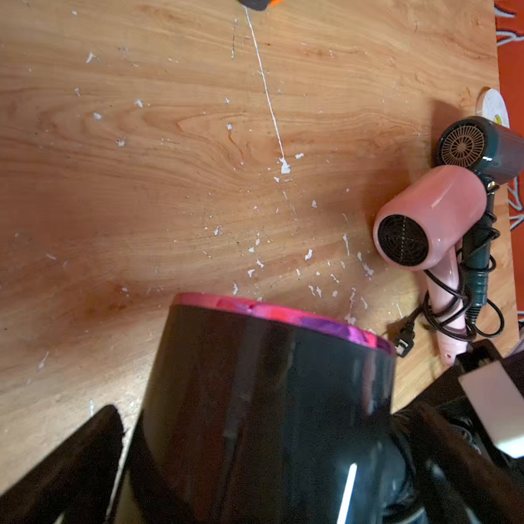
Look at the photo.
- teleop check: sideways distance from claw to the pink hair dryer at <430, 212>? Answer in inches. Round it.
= 6 to the right
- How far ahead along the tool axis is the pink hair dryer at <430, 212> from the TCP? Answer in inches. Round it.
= 8
